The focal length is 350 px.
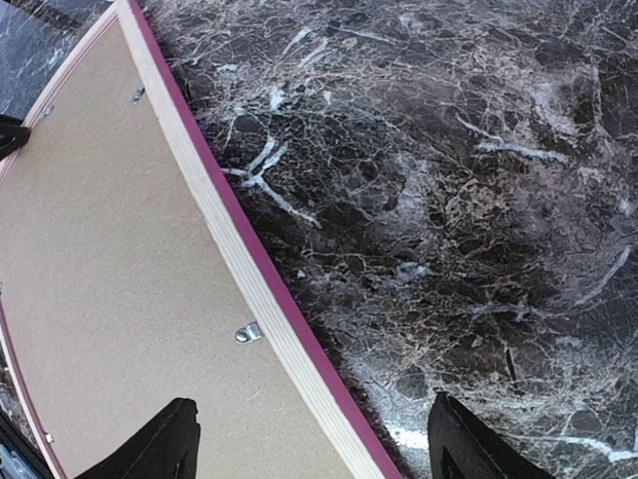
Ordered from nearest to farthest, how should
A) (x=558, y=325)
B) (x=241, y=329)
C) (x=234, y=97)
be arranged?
(x=558, y=325)
(x=241, y=329)
(x=234, y=97)

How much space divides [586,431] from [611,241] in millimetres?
97

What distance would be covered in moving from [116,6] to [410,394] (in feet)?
1.210

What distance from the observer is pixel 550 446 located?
132mm

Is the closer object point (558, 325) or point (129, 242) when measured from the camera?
point (558, 325)

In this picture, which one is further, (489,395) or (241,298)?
(241,298)

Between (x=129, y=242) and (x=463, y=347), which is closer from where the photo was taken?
(x=463, y=347)

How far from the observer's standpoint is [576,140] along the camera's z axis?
138mm

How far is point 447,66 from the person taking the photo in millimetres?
160

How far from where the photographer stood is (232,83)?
0.200 meters

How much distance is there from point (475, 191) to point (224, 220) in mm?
124

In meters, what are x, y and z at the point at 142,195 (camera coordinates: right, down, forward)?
(-0.112, -0.028, 0.202)

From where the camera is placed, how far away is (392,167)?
0.167 metres

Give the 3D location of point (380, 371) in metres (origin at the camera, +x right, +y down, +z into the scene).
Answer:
(0.031, 0.065, 0.163)

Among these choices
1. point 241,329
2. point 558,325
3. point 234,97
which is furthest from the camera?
point 234,97

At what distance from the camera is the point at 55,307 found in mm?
233

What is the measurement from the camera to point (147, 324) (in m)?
0.197

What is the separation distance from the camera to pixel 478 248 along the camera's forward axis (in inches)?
6.01

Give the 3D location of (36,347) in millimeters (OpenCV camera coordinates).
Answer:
(-266, 103, 247)

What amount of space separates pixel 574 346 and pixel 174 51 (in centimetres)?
31.1

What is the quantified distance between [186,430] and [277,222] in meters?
0.118

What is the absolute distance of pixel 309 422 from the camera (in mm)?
163
